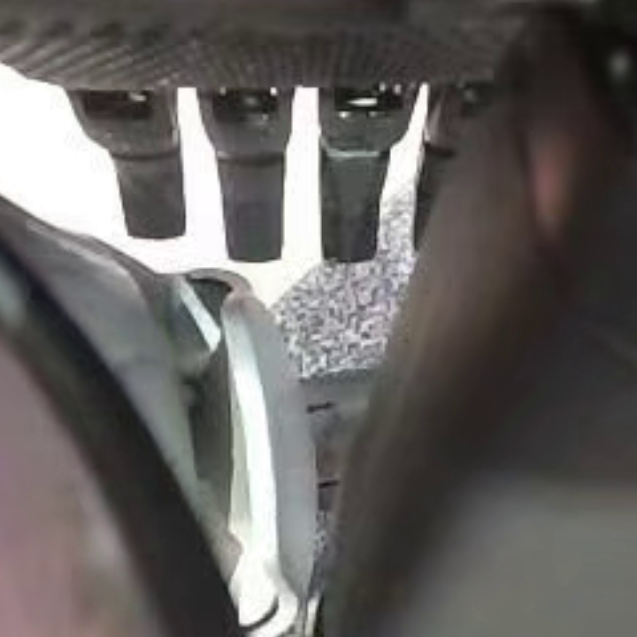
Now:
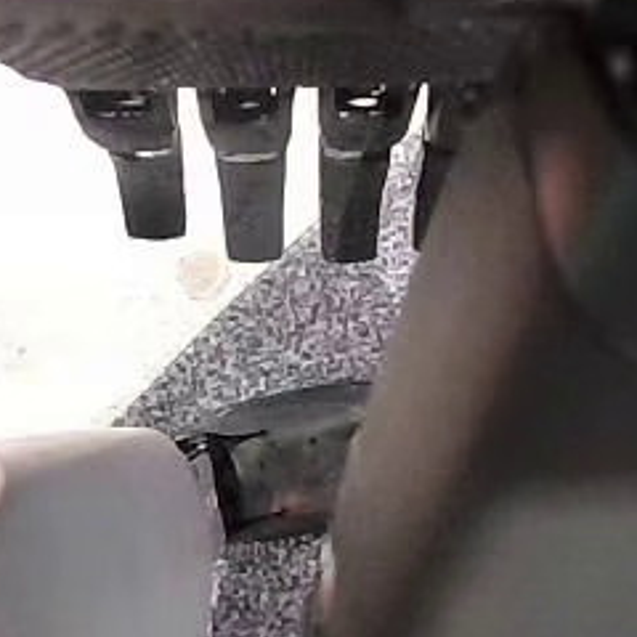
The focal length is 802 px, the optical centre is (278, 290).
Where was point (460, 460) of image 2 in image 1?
on the gripper
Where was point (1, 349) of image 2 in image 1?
hidden
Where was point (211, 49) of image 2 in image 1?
on the gripper
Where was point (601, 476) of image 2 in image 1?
on the gripper
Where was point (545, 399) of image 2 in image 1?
on the gripper
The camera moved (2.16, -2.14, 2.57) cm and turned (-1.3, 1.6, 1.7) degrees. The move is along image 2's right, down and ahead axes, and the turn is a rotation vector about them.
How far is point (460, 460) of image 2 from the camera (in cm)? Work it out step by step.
In image 1: it moves with the camera, so can't triangulate
Depth ≈ 6.5 cm
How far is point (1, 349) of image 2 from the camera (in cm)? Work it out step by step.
In image 1: hidden, so can't triangulate
Depth ≈ 41.8 cm
